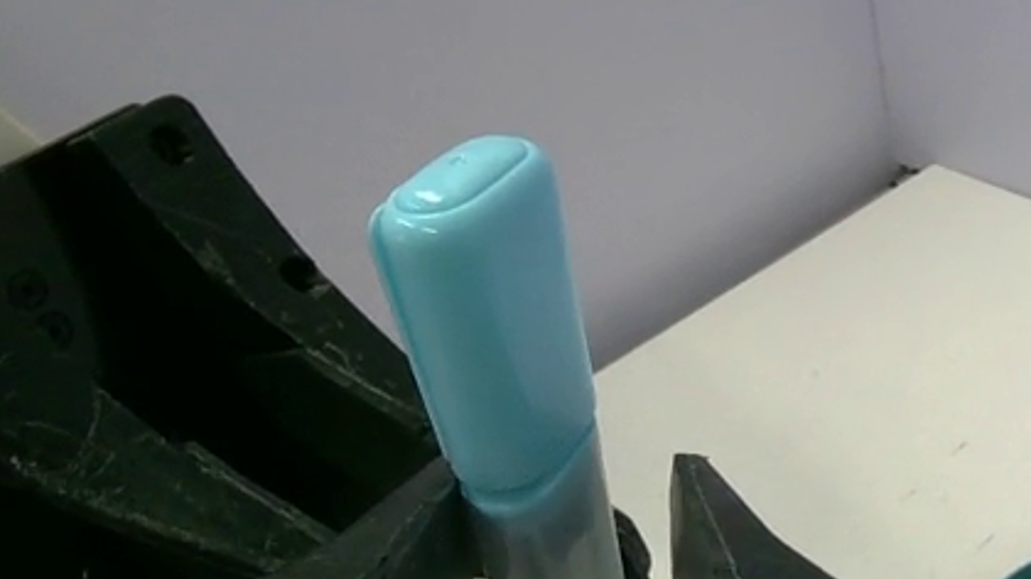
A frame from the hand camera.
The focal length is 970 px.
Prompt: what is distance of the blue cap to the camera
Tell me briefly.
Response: The distance from the camera to the blue cap is 4.2 in.

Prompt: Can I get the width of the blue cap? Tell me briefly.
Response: The blue cap has a width of 0.9 in.

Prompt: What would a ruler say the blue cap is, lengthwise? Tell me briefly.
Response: At its longest, the blue cap measures roughly 1.7 in.

